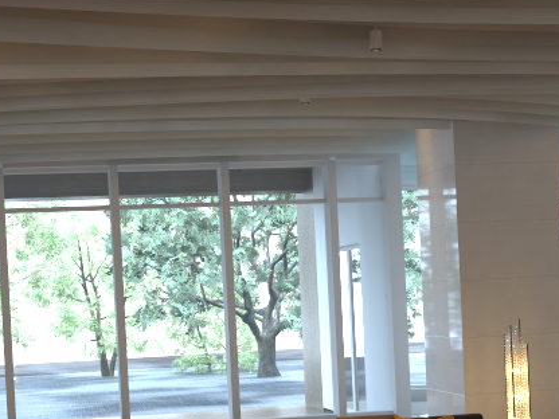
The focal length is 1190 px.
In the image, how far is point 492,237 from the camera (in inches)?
513

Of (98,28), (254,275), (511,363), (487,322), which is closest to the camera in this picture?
(98,28)

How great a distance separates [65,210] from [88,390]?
2.23 m

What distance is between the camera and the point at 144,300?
14822mm

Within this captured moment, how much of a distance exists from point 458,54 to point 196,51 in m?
1.97

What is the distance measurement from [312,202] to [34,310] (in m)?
3.76

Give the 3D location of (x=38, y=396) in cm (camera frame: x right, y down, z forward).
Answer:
(-296, 230, 1444)

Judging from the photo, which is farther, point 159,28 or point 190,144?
point 190,144

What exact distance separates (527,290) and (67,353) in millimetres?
5604

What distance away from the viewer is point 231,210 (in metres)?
15.2

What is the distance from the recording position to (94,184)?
14.8 metres

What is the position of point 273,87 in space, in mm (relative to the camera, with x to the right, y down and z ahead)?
(-54, -1026, 10324)

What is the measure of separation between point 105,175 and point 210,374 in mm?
2804

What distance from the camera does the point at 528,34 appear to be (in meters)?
9.17

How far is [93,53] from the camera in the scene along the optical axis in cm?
903

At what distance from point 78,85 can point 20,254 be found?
4880mm

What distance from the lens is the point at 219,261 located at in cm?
1507

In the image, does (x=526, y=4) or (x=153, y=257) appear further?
(x=153, y=257)

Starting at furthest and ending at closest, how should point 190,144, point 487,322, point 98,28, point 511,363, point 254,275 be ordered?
point 254,275
point 190,144
point 487,322
point 511,363
point 98,28

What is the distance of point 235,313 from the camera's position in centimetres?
1506

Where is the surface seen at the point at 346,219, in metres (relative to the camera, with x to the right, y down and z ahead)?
(0.86, 0.14, 15.47)

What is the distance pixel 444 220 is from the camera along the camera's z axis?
1335cm

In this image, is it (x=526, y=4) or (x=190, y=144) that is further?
(x=190, y=144)
